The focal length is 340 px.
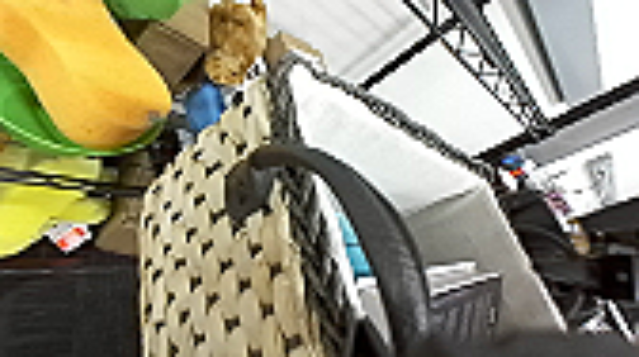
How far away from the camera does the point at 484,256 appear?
0.45m

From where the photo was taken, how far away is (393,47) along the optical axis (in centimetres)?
101.0

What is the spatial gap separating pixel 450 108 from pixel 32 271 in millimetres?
1311

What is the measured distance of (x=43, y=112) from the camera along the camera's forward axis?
390mm

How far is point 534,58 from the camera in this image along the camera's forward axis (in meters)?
0.97

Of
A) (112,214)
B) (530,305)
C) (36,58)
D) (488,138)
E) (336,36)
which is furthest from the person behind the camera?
(488,138)

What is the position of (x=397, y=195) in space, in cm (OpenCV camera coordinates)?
(10.5, 1.0, 43.6)

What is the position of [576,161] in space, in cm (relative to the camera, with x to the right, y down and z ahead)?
(153.8, -15.7, 199.4)

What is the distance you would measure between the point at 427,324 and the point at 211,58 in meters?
0.52

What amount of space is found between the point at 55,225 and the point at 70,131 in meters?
0.45

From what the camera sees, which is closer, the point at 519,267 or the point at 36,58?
the point at 36,58

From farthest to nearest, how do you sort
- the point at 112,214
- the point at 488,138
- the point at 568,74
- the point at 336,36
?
the point at 488,138 → the point at 568,74 → the point at 336,36 → the point at 112,214

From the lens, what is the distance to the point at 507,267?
1.415 ft

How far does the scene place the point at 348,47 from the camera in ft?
3.17

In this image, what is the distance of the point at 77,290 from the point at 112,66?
0.76 metres

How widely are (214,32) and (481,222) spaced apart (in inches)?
18.26

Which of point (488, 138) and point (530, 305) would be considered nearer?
point (530, 305)

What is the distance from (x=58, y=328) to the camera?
32.17 inches

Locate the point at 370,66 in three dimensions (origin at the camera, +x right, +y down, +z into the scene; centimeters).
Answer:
(17.5, -38.1, 106.5)

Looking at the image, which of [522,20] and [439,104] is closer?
[522,20]

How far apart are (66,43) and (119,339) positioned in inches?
32.62

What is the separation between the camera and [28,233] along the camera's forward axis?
616mm

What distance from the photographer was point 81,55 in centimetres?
34.7
